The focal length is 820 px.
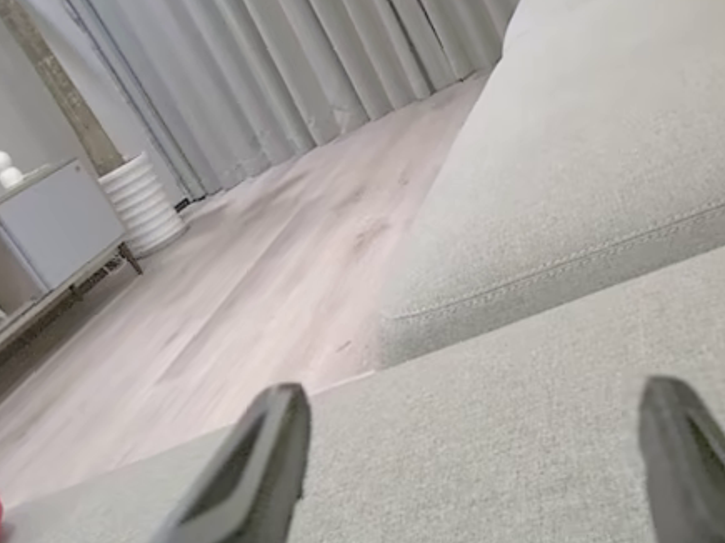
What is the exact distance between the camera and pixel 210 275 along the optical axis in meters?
2.749

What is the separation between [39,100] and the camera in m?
3.697

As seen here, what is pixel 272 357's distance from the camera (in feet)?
5.808

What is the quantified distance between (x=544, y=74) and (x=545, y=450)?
0.819m

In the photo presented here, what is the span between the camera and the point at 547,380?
359 millimetres

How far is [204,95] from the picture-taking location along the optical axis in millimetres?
4148

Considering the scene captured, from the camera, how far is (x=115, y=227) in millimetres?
3250

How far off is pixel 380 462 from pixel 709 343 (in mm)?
153

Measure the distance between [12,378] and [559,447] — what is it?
2765mm

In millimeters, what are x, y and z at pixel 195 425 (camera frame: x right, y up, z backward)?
(-326, -307, -1651)

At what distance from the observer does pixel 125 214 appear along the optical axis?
139.09 inches

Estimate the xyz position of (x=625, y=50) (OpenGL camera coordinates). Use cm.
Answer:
(30.2, 25.3, -93.3)

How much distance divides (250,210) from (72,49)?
139.3 cm

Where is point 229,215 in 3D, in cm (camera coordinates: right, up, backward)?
(-54.7, 22.6, -356.0)

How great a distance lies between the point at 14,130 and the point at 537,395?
11.599 feet

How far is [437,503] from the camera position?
314 millimetres

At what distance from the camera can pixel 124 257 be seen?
3.523m
